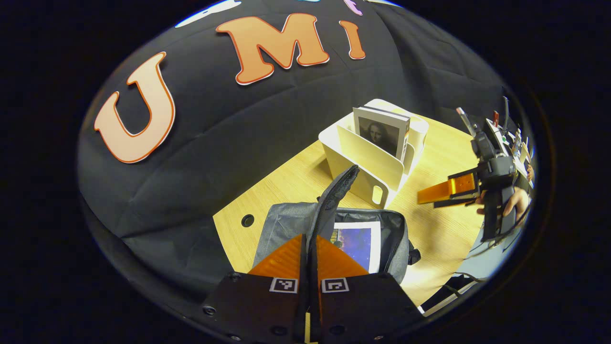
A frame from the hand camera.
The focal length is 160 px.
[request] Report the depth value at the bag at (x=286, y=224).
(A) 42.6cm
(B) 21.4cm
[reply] A
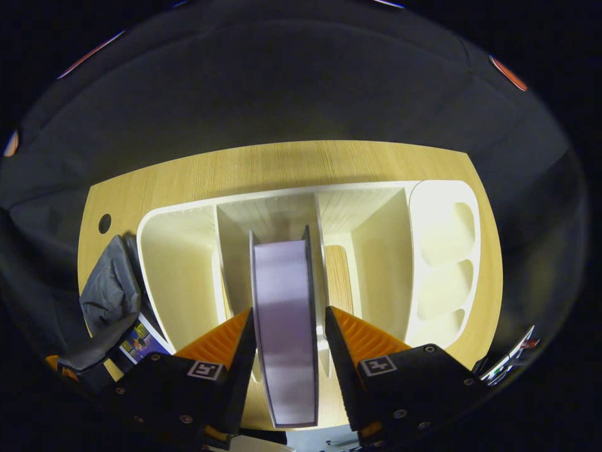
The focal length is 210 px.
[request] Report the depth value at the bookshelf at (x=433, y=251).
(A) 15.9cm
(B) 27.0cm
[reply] A
